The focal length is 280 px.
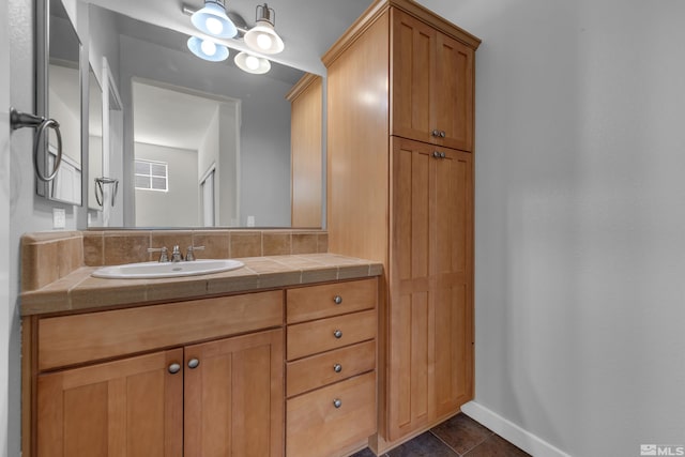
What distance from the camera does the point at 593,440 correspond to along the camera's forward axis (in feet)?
3.86

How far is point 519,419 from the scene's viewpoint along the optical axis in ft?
4.67

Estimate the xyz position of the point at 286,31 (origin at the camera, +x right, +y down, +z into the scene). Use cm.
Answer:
(-35, -123, 175)

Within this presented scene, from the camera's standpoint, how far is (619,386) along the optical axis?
1.12 meters

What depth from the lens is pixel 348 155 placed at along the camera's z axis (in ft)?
5.30

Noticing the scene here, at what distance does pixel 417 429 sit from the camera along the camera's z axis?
147 cm

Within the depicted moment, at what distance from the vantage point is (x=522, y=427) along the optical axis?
1411 mm

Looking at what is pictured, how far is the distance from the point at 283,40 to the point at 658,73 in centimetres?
179

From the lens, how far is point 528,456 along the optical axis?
53.1 inches

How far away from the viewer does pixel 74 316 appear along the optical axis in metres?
0.81

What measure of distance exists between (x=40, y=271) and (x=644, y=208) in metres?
2.03

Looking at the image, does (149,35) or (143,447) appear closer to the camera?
(143,447)

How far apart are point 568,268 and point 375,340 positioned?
938 millimetres

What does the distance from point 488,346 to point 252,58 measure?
84.6 inches

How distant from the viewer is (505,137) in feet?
4.90

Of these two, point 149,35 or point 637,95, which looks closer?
point 637,95

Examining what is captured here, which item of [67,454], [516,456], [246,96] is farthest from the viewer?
[246,96]

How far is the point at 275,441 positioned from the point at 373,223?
102cm

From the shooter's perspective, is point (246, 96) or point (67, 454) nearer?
point (67, 454)

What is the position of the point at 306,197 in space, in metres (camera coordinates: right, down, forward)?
(-0.24, -0.20, 1.85)

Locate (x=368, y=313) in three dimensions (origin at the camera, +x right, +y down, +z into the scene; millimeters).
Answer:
(127, 408, 1355)

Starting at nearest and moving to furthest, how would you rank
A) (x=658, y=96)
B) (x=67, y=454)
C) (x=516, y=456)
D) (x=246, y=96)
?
(x=67, y=454) → (x=658, y=96) → (x=516, y=456) → (x=246, y=96)

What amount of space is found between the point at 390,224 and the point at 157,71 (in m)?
1.41
